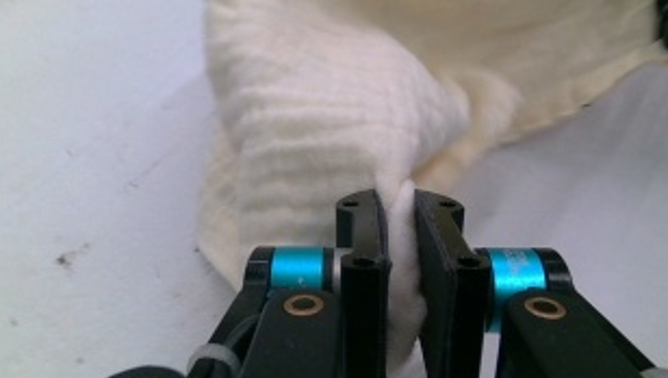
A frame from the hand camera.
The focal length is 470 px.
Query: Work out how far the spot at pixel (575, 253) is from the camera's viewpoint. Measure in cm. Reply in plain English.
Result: Looking through the camera, the spot at pixel (575, 253) is about 18.6 cm away.
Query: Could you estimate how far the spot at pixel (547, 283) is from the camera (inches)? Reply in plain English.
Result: The distance between the lens and the spot at pixel (547, 283) is 3.1 in.
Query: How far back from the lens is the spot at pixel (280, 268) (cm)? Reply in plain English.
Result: Looking through the camera, the spot at pixel (280, 268) is about 8.4 cm away.
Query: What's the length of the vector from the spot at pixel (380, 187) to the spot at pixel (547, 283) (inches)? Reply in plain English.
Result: Measured in 3D, the distance from the spot at pixel (380, 187) to the spot at pixel (547, 283) is 1.8 in.
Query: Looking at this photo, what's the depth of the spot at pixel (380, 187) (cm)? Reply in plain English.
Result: The spot at pixel (380, 187) sits 11.2 cm from the camera.
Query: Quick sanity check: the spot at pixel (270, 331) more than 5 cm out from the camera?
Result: Yep
